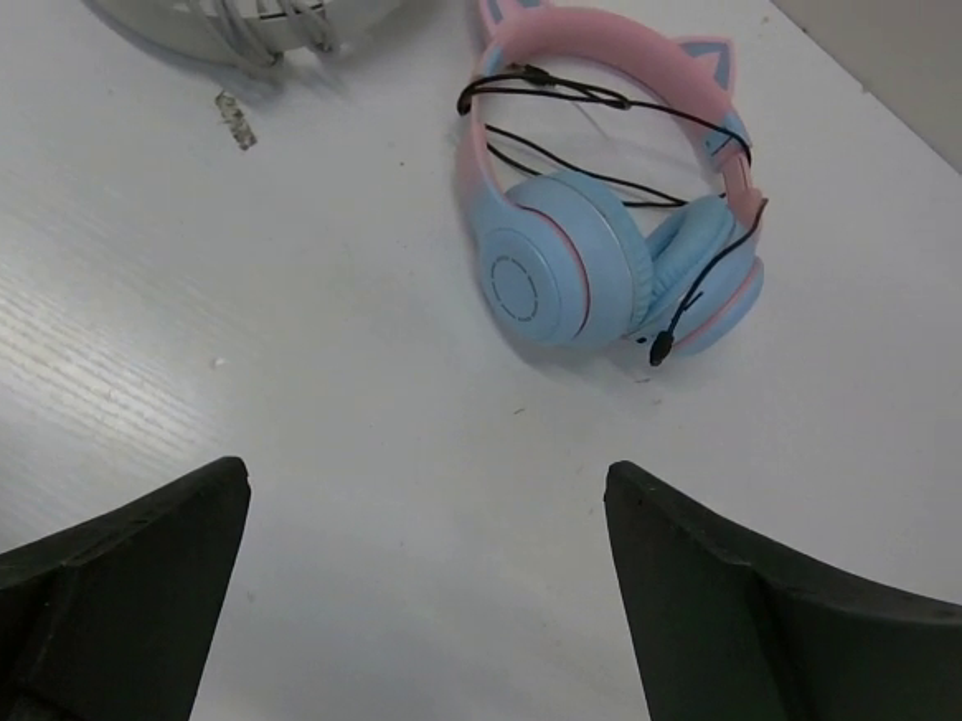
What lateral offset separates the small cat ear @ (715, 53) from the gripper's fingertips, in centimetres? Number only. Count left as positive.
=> -16.6
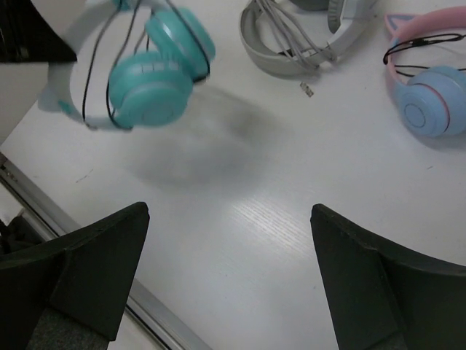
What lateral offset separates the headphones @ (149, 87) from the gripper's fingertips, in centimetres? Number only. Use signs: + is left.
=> 8.2
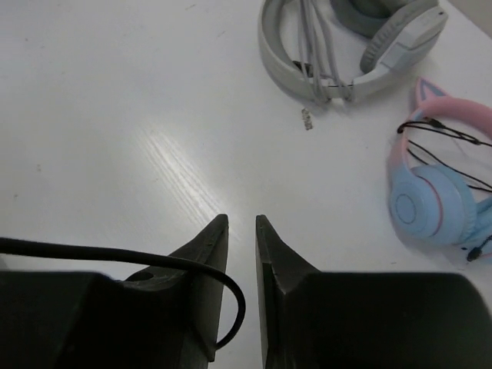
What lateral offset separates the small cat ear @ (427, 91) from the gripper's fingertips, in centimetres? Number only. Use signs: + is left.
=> -23.0
